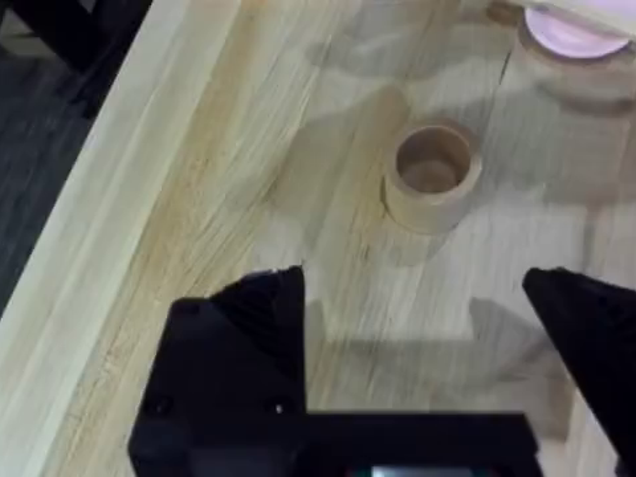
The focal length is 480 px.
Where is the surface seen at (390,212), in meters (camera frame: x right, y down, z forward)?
(0.051, -0.018, 0.341)

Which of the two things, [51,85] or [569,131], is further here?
[51,85]

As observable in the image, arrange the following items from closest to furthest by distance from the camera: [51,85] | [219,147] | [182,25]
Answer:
[219,147]
[182,25]
[51,85]

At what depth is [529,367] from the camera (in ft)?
0.992

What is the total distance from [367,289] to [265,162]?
0.128 meters

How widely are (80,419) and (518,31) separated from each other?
0.433m

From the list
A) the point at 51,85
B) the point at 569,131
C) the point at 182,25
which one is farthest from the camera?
the point at 51,85

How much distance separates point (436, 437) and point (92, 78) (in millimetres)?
1621

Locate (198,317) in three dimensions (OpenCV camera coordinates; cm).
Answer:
(-3.6, 2.3, 14.3)

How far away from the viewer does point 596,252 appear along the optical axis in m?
0.317

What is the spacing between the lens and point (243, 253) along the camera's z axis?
0.356m

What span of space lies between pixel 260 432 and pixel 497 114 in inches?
12.68

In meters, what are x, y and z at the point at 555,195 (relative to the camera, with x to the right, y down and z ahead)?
(0.161, -0.029, 0.332)

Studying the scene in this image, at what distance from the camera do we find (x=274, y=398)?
121 millimetres

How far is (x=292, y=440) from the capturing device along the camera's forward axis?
9.5 centimetres

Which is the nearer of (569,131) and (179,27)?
(569,131)

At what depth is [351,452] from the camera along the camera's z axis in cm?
9.1

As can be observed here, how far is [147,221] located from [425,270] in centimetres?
21.6

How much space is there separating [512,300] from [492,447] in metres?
0.244

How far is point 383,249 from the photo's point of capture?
13.38 inches

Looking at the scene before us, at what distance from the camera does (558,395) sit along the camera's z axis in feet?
0.969

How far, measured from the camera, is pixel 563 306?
180 millimetres
